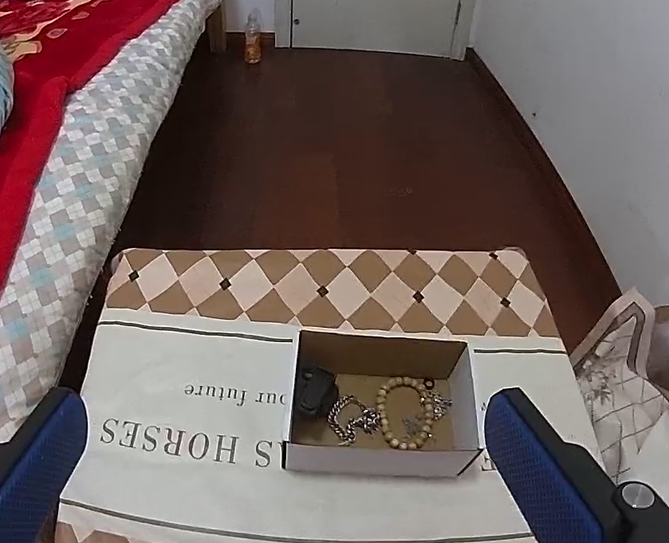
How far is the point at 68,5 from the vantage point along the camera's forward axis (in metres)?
1.26

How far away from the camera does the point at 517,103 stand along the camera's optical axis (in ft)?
5.81

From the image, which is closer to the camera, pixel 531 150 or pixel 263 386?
pixel 263 386

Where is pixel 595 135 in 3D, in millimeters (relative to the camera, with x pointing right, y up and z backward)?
(778, 386, -1257)

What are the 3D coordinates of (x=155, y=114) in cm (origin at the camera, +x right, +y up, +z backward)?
(-36.4, 32.3, -92.2)

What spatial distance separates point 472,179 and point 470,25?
1.05 m

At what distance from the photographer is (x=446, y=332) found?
57.5 centimetres

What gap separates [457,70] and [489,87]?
0.753ft

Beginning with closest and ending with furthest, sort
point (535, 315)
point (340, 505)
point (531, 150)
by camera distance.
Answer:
point (340, 505) < point (535, 315) < point (531, 150)

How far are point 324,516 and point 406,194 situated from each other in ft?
3.83

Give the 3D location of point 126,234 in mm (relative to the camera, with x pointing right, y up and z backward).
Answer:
(-566, 100, -1248)

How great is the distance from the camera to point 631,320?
79.0 cm

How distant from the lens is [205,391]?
0.49 m

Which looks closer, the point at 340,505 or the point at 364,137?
the point at 340,505

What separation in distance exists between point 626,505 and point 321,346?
0.43 metres

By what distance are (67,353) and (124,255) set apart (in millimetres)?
154

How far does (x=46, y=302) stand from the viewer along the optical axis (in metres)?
0.54

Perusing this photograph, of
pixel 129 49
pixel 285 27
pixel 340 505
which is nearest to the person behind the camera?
pixel 340 505

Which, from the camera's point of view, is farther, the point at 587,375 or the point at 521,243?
the point at 521,243

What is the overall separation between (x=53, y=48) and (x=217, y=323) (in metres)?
0.96

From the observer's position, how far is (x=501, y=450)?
0.357 ft

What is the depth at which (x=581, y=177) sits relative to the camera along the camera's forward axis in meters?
1.35

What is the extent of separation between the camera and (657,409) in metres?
0.80
